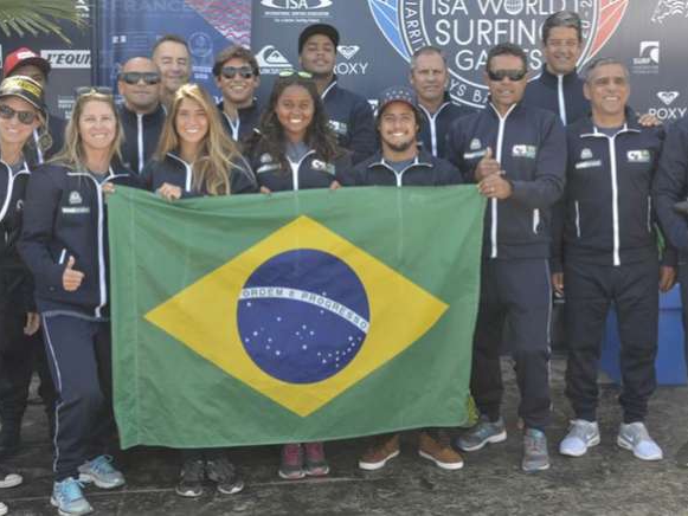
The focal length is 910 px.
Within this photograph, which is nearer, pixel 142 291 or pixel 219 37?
pixel 142 291

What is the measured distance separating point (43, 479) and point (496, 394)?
2.25 m

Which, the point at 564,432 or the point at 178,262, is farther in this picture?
the point at 564,432

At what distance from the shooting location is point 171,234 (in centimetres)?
399

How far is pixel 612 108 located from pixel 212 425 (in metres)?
2.39

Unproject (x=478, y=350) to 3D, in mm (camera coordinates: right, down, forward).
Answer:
(692, 477, 4638)

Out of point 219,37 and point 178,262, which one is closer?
point 178,262

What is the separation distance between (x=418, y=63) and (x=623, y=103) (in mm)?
1143

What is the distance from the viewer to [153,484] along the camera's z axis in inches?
165

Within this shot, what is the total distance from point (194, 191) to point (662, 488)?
2.47 m

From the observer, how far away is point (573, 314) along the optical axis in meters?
4.49

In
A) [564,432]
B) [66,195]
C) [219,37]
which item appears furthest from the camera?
[219,37]

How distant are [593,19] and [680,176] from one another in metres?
2.19

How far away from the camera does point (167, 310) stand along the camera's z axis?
398cm

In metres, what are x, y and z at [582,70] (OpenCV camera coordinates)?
(1.61, -1.27, 6.11)

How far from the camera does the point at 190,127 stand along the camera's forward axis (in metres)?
4.04

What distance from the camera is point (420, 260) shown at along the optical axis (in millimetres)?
4127

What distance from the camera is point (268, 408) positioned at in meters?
4.07

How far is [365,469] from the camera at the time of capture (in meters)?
4.32

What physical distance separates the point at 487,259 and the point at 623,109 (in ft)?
3.29

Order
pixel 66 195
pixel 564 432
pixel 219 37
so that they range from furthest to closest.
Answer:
pixel 219 37 > pixel 564 432 > pixel 66 195

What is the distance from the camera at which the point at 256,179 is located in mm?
4209

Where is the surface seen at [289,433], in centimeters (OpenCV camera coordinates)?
(-24, 79, 410)
